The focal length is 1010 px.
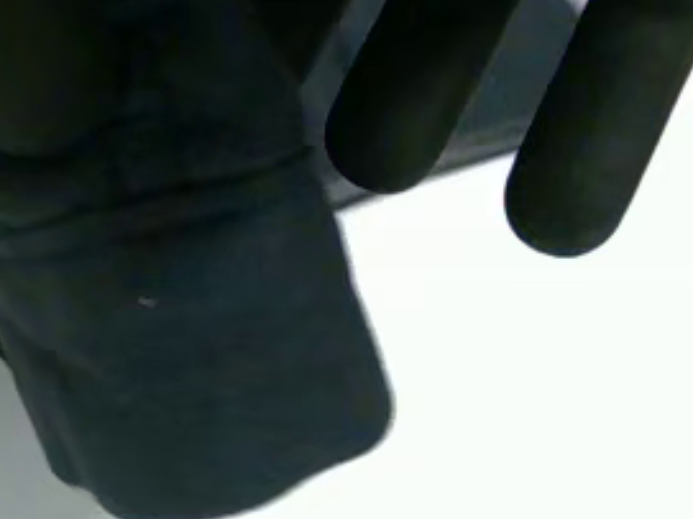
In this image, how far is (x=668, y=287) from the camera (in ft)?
1.769

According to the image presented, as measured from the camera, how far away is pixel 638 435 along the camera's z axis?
497 mm

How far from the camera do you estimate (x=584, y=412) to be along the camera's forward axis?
1.561 feet

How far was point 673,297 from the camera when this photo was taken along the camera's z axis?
539mm

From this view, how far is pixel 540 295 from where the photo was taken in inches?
18.58

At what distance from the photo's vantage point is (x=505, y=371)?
0.445 metres

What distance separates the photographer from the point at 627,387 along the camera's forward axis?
50.1 centimetres
